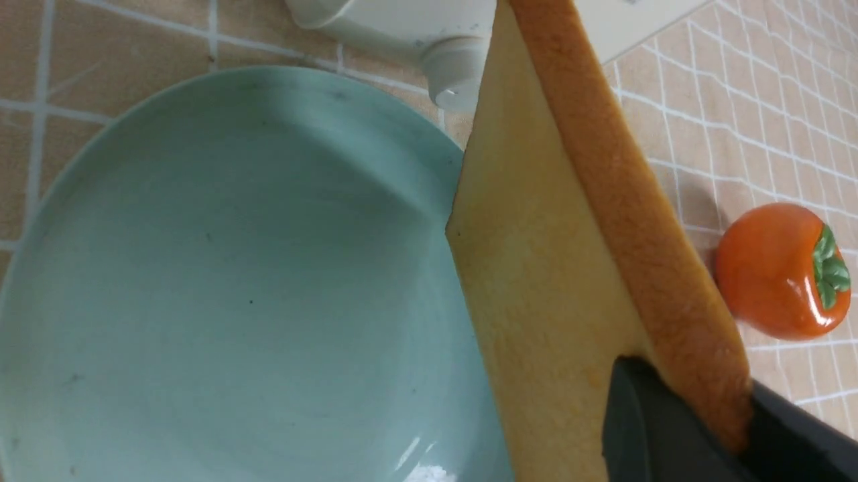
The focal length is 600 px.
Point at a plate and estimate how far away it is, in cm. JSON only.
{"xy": [239, 343], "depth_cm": 19.0}
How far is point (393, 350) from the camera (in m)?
0.226
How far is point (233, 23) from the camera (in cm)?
21.8
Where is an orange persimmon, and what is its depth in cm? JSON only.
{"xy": [781, 273], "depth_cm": 35.5}
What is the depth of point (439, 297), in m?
0.244
